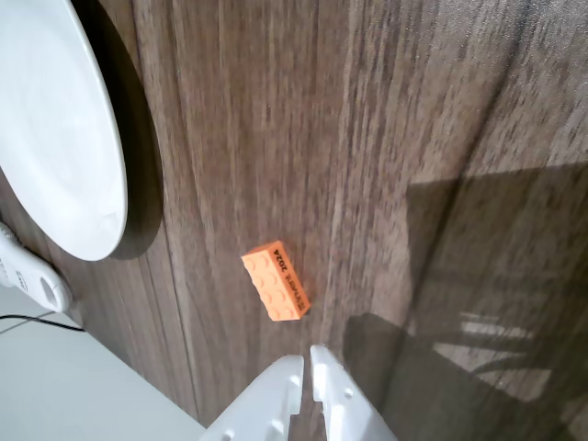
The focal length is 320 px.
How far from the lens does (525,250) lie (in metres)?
0.088

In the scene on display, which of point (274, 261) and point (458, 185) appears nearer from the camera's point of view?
point (458, 185)

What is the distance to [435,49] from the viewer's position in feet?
0.273

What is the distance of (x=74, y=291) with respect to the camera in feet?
1.035

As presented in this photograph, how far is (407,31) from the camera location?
0.086 m

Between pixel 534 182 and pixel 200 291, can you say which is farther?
pixel 200 291

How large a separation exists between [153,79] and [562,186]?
159 millimetres

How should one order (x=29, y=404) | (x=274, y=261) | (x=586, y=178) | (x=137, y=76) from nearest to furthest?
1. (x=586, y=178)
2. (x=274, y=261)
3. (x=137, y=76)
4. (x=29, y=404)

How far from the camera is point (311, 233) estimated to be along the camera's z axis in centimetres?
12.9

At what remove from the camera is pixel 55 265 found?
1.045ft

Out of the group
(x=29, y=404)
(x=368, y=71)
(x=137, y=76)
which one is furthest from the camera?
(x=29, y=404)

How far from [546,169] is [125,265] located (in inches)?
9.43

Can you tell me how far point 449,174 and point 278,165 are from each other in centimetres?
6.0

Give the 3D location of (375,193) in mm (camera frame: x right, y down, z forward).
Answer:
(36, -16, 107)

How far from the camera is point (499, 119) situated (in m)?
0.081

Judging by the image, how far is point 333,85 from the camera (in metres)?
0.103

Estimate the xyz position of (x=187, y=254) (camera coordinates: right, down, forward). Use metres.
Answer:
(-0.048, 0.008, 0.188)

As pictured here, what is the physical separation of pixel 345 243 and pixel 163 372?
0.229 metres

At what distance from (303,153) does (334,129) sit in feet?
0.049

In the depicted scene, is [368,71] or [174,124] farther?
[174,124]

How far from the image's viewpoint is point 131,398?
303 mm

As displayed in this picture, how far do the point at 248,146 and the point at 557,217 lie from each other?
102 millimetres

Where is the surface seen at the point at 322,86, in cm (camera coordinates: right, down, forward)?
(1.8, -5.1, 10.5)
